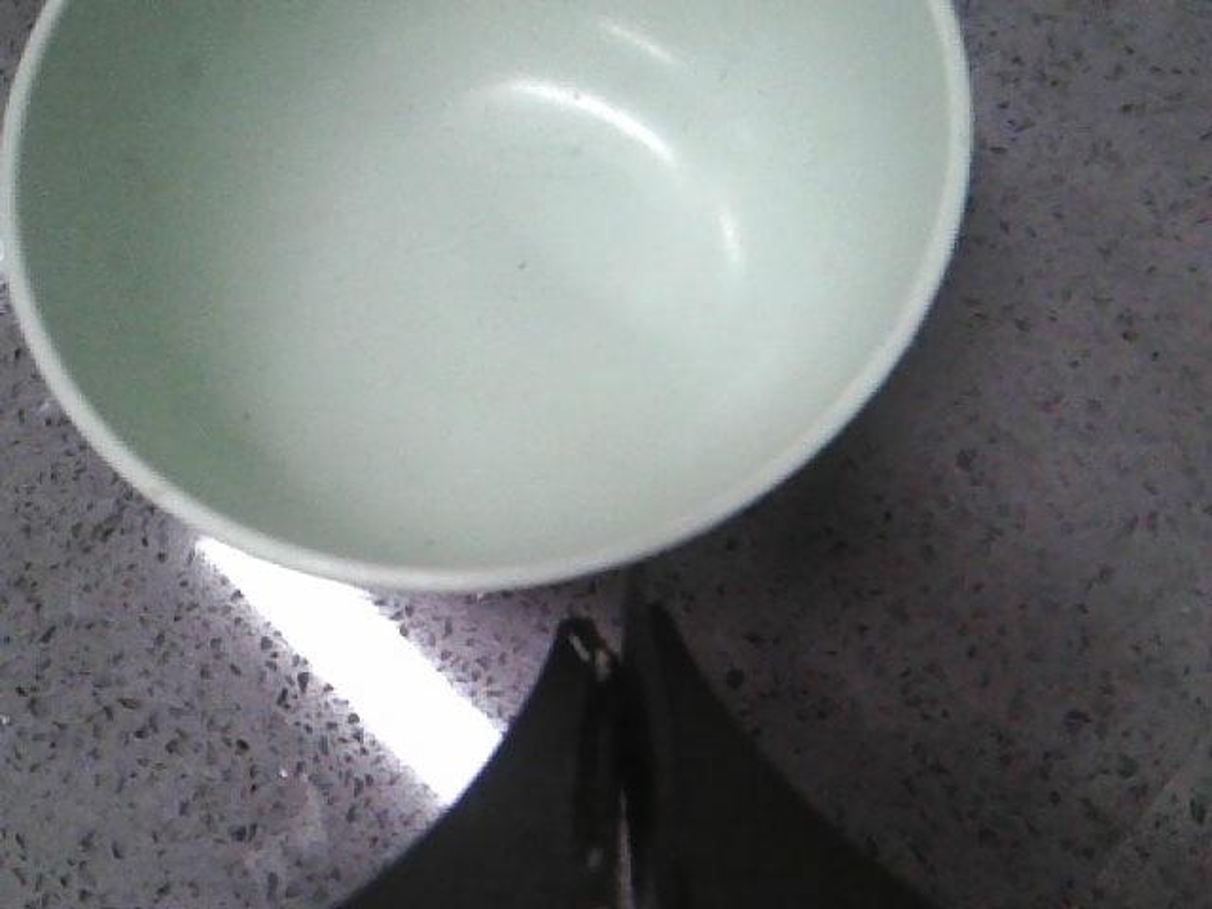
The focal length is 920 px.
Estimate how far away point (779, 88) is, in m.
0.161
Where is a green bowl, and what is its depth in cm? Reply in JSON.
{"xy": [474, 266], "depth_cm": 17.6}
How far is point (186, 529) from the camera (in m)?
0.168
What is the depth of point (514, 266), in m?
0.175
